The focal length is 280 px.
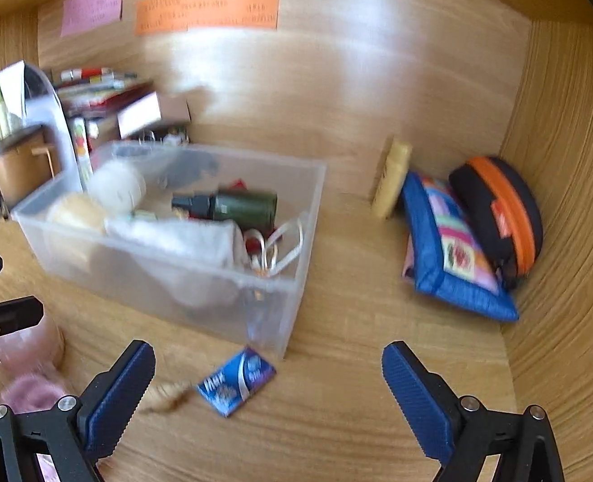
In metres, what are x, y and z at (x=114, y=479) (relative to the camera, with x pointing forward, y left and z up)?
(0.089, 0.102, -0.136)

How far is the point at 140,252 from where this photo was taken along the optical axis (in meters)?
0.139

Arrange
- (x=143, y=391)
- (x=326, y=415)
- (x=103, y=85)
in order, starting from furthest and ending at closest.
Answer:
(x=103, y=85), (x=326, y=415), (x=143, y=391)

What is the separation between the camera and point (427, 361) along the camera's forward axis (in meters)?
0.195

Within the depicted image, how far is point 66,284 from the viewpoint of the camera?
189 mm

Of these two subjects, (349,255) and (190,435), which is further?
(349,255)

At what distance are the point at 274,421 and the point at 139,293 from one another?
12.8cm

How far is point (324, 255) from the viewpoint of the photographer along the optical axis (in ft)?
0.905

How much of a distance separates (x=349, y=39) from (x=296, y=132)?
0.472 ft

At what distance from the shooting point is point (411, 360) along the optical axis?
0.090 meters

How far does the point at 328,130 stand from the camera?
0.339 meters

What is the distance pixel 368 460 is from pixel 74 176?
0.358m

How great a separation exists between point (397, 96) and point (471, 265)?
215mm

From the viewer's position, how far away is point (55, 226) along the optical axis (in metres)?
0.142

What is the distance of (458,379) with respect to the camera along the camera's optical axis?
182mm

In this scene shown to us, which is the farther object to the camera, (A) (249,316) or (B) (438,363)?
(B) (438,363)

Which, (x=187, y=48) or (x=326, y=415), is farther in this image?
(x=187, y=48)

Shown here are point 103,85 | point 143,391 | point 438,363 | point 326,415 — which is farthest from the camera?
point 103,85

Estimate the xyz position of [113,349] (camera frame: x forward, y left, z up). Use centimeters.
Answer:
(15.8, 13.1, -7.6)

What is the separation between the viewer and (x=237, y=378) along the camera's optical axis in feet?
0.515

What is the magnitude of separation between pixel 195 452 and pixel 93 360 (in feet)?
0.328

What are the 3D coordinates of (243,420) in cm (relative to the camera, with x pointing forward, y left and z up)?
(14.2, 3.0, -10.9)

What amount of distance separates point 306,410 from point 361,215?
0.252 meters
